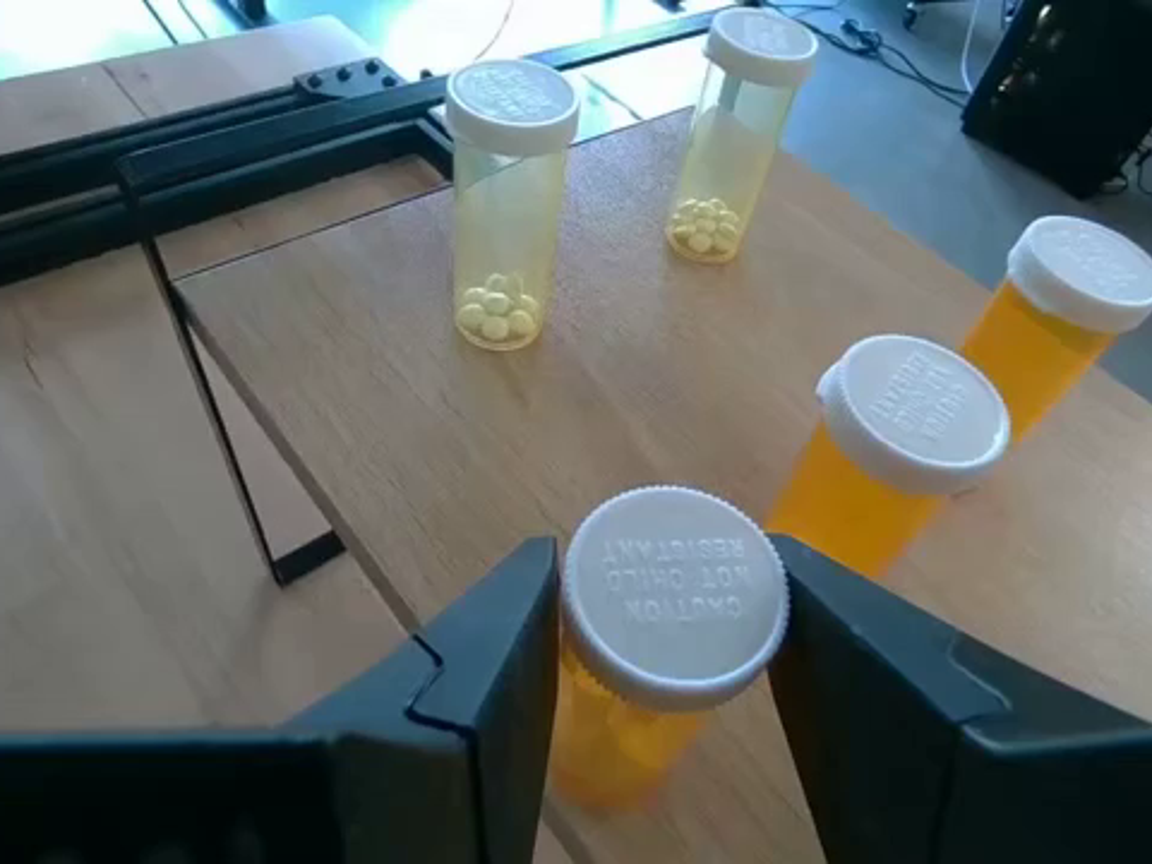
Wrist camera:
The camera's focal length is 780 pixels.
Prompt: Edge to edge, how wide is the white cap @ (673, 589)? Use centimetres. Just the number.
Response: 2.6

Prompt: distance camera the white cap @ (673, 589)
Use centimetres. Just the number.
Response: 8.9

